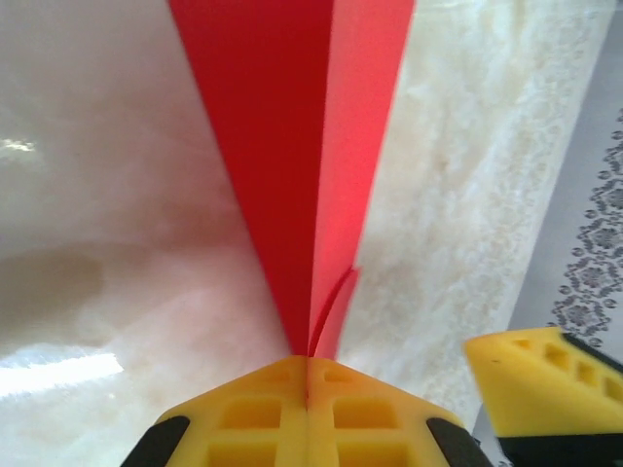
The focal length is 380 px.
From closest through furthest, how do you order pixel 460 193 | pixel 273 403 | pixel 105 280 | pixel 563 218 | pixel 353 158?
pixel 273 403 < pixel 105 280 < pixel 353 158 < pixel 460 193 < pixel 563 218

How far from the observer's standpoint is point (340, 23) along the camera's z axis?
0.420ft

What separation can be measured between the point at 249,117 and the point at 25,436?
103mm

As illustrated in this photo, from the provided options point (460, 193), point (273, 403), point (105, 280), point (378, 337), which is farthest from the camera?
point (460, 193)

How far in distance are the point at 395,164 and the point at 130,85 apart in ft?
0.43

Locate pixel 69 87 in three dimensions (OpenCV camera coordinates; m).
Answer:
(-0.051, -0.032, 0.082)

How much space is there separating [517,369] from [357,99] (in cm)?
11.7

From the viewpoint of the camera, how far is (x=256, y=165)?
123mm

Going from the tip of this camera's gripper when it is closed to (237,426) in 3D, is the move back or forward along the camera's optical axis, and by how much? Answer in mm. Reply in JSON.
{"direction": "back", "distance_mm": 21}

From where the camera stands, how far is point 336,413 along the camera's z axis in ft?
0.23

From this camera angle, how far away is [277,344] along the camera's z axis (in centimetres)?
16.1

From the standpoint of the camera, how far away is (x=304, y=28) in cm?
11.7

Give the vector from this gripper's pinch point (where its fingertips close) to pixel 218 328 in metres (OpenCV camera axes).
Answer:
(-0.031, -0.002, 0.039)

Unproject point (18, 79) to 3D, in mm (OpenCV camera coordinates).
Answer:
(-57, -31, 75)

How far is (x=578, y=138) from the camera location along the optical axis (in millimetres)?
525

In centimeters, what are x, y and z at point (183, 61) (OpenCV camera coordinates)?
(-3.2, -4.5, 9.8)

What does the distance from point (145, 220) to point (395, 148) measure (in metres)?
0.13

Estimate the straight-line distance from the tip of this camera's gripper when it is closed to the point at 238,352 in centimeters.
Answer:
5.7

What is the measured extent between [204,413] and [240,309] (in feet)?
0.24

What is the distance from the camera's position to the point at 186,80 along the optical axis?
10.0 cm

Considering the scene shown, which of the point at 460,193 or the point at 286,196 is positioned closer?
the point at 286,196

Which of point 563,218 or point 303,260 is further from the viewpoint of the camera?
point 563,218

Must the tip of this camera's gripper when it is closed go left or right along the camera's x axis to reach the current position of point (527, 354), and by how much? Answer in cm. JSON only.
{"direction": "right", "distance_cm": 7.7}

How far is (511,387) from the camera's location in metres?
0.14

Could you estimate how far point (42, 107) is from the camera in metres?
0.08

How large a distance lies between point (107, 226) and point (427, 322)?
9.77 inches

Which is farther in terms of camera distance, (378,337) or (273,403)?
(378,337)
